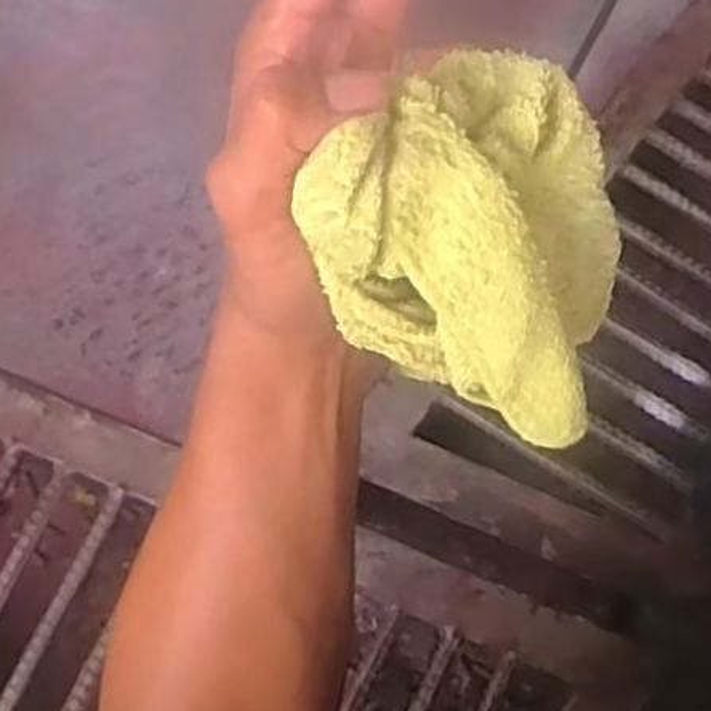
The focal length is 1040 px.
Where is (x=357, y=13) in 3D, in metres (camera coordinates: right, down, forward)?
(0.001, -0.102, 0.313)

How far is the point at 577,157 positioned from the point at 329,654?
0.690ft

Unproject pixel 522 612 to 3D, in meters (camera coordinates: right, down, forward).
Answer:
(0.135, 0.207, 0.829)

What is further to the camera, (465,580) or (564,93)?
(465,580)

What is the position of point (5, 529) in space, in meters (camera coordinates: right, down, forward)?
(-0.289, 0.144, 0.873)

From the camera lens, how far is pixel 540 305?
0.920ft

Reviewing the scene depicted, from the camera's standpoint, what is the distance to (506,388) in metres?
0.290

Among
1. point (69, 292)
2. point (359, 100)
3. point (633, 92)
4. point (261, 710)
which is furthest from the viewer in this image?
point (633, 92)

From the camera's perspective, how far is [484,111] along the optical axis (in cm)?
29.2

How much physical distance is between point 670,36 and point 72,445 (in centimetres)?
70.0

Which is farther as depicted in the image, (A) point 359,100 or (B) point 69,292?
(B) point 69,292

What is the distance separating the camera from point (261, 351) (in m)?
0.336

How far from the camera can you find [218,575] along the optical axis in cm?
36.7

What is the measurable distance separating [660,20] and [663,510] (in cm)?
50.5

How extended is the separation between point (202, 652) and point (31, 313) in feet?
2.011

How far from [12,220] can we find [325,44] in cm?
70.7

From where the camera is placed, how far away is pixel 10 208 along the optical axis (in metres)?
0.953

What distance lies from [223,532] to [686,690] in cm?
59.3

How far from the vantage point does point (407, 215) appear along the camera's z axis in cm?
27.1

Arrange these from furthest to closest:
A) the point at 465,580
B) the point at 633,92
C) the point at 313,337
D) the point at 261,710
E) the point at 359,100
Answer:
the point at 633,92
the point at 465,580
the point at 261,710
the point at 313,337
the point at 359,100

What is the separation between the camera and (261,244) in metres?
0.290

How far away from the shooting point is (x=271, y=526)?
1.194 ft

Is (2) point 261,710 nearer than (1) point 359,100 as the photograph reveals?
No
